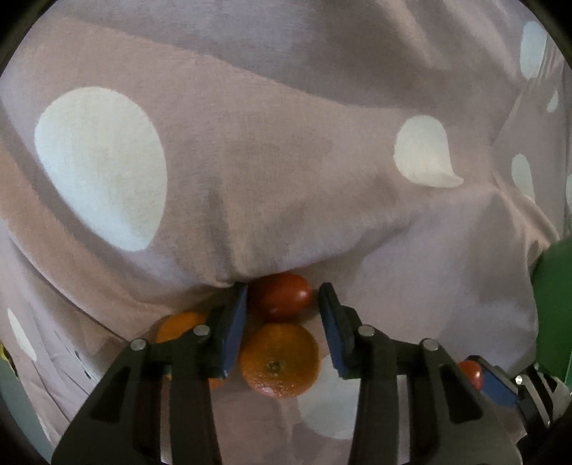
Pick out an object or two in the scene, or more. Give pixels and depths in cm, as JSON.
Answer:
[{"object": "red plum", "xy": [281, 300], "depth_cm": 10.2}]

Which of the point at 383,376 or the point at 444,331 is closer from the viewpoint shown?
the point at 383,376

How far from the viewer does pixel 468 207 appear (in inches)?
4.08

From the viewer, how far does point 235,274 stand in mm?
98

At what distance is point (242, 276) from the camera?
0.099 m

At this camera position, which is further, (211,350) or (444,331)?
(444,331)

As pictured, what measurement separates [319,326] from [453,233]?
9.5 cm

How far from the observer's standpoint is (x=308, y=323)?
113mm

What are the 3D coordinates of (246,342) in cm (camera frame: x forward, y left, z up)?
(10.1, 2.1, -5.6)

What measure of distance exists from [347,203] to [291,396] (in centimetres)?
10.3

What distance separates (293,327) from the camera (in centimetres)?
10.3

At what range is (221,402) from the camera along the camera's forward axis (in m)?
0.101

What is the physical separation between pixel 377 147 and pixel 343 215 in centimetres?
4.3

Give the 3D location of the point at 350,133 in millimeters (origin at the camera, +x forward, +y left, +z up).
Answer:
(94, -31, 48)

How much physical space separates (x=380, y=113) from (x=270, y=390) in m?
0.148

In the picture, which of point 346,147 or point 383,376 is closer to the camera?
point 383,376

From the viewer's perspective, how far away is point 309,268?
0.107 m

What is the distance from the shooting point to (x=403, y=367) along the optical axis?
0.201 feet
